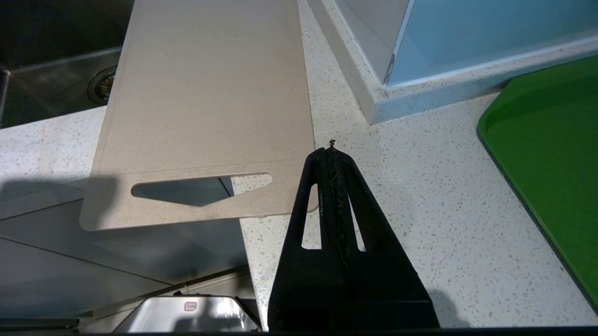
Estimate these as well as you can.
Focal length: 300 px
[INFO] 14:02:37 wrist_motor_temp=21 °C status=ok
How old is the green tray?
I can't tell its age from the photo.
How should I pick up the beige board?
Grip it by the cut-out handle.
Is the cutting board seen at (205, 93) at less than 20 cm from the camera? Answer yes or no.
no
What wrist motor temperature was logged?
The logged wrist motor temperature was 21 °C.
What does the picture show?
A black gripper is above a speckled white countertop with a beige board that has a handle slot, a green object on the right and a metal sink at the top left.
